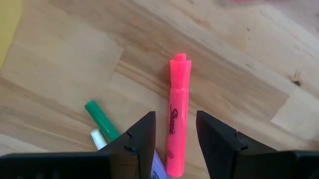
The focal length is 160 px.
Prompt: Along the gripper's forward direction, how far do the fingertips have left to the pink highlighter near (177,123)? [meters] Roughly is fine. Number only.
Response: 0.03

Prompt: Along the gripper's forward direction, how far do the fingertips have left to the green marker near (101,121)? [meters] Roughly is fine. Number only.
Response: 0.03

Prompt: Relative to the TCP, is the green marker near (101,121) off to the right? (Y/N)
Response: N

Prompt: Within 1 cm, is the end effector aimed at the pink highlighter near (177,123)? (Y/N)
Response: N

